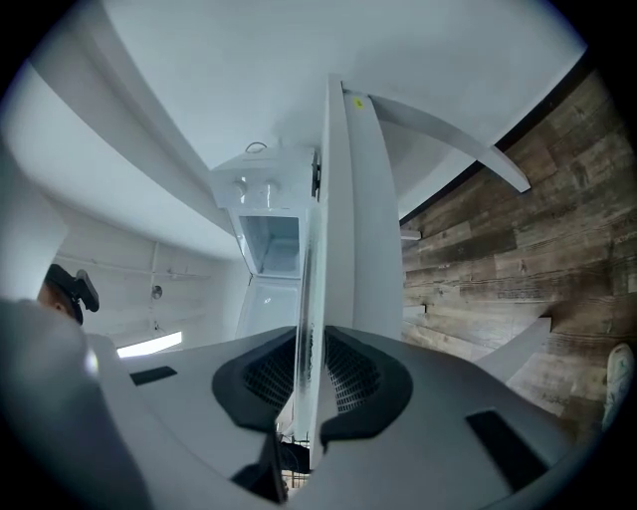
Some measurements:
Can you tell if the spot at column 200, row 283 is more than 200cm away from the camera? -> Yes
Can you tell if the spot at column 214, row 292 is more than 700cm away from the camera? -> No
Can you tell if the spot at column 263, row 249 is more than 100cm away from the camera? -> No
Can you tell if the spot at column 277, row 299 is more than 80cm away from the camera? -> No
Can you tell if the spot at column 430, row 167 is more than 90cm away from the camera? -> No
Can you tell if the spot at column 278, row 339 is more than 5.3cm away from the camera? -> Yes
